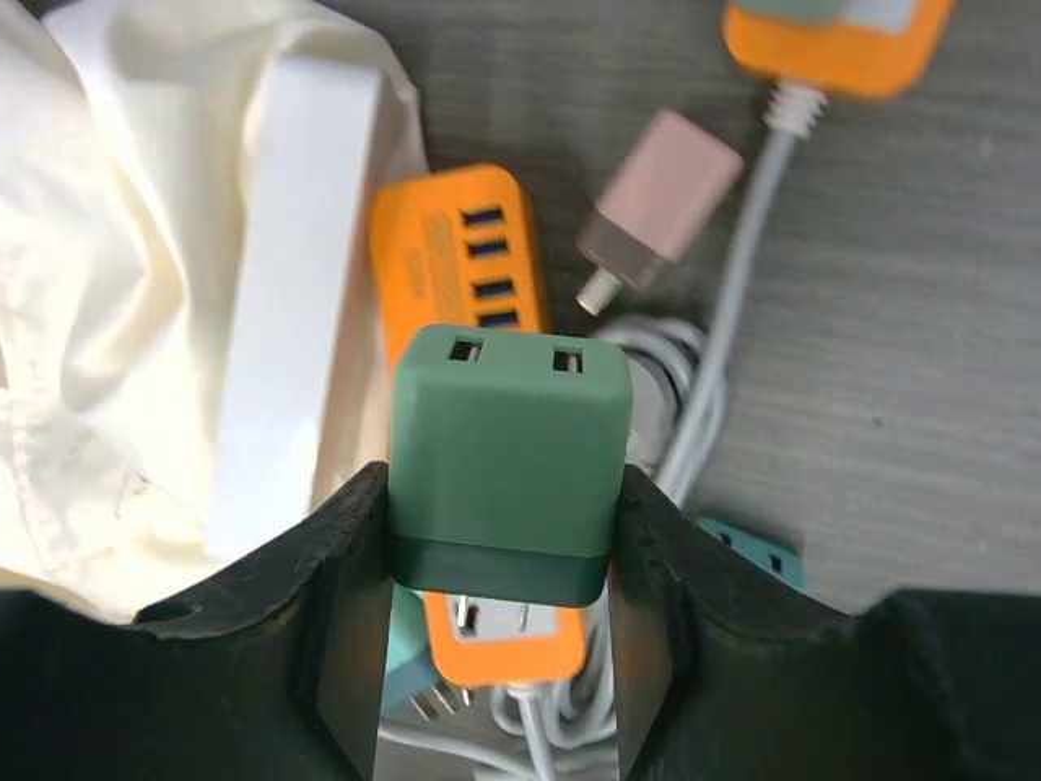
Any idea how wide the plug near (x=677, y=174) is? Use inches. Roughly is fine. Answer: about 1 in
